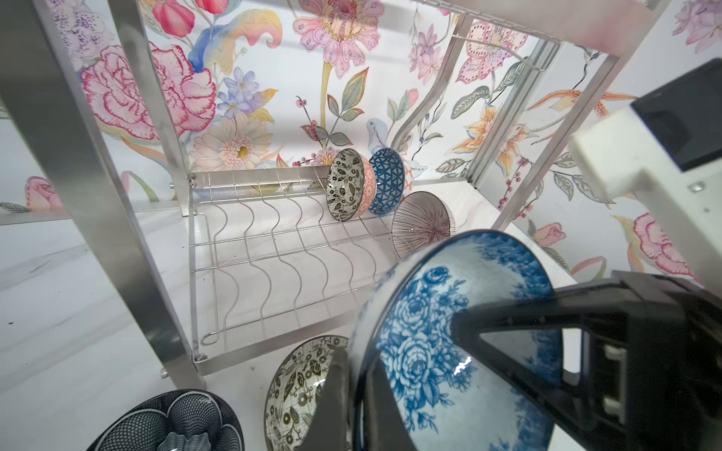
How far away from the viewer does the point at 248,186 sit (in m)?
0.441

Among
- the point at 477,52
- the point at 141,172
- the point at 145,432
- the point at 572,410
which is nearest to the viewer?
the point at 572,410

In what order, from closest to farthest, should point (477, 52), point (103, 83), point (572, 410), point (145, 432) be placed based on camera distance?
1. point (572, 410)
2. point (145, 432)
3. point (103, 83)
4. point (477, 52)

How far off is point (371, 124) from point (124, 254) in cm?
50.1

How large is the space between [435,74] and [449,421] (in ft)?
1.901

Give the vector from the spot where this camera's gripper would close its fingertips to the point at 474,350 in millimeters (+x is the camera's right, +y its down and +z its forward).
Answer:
(65, 17, 45)

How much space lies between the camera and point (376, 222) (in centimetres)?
46.5

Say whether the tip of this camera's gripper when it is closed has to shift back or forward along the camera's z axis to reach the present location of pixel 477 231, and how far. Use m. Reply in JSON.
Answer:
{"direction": "forward", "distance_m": 0.021}

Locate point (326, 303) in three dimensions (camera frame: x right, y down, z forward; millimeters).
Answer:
(-38, 99, 317)

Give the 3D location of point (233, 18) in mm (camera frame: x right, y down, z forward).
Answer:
(-175, -265, 356)

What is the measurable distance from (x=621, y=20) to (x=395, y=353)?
0.272 metres

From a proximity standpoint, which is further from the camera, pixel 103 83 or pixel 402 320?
pixel 103 83

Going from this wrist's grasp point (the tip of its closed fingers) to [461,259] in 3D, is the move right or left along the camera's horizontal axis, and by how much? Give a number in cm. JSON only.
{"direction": "right", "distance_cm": 5.5}

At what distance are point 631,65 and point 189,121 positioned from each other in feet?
2.610

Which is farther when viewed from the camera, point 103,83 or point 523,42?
point 523,42

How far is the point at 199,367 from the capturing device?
0.751ft

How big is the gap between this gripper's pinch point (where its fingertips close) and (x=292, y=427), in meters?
0.213

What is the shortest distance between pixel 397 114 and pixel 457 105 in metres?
0.166

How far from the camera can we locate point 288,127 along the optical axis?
48.5 centimetres

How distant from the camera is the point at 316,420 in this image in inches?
2.49

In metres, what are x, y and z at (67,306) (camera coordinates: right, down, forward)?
(-0.336, 0.095, 0.293)

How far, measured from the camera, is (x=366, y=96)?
51.3 centimetres

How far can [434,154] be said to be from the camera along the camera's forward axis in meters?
0.696

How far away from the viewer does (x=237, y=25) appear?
36.3 centimetres

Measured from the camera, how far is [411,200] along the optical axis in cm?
41.3

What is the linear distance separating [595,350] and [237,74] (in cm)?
49.0
